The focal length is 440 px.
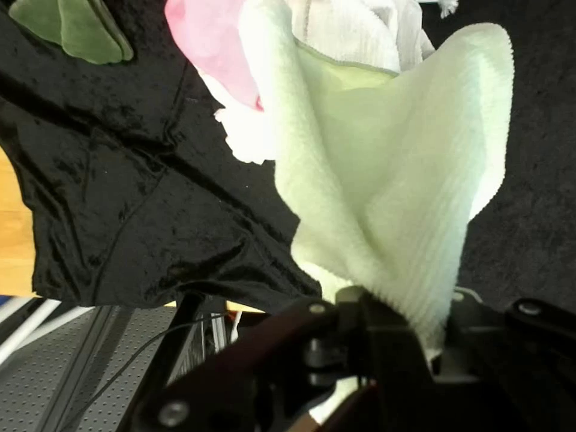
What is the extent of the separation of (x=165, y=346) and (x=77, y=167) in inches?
10.20

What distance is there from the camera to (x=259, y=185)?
0.572 meters

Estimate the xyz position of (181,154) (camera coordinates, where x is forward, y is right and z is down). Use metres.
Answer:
(0.565, -0.134, -0.078)

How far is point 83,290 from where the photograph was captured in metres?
0.681

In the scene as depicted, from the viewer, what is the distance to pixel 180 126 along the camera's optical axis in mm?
547

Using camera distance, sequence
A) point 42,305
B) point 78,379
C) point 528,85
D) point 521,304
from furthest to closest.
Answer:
1. point 42,305
2. point 78,379
3. point 528,85
4. point 521,304

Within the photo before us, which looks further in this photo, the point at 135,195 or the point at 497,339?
the point at 135,195

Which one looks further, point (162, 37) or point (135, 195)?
point (135, 195)

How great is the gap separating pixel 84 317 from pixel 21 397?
1.076ft

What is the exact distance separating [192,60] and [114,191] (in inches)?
9.77

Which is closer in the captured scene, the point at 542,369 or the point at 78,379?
the point at 542,369

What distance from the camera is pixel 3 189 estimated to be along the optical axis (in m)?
0.622

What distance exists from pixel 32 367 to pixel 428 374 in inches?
57.17

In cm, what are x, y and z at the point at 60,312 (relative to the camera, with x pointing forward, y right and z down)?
(142.4, -71.0, 30.5)

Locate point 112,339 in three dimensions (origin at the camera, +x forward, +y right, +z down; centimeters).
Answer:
(139.0, -54.0, 38.3)

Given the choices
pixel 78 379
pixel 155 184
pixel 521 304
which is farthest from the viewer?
pixel 78 379

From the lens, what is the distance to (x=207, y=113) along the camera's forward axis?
21.10 inches

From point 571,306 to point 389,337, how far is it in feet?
2.108

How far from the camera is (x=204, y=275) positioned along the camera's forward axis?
0.645 metres

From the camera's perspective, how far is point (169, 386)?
0.300 feet

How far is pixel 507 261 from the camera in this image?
1.916 feet

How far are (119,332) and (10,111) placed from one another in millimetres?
1027

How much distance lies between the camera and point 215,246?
2.049 ft
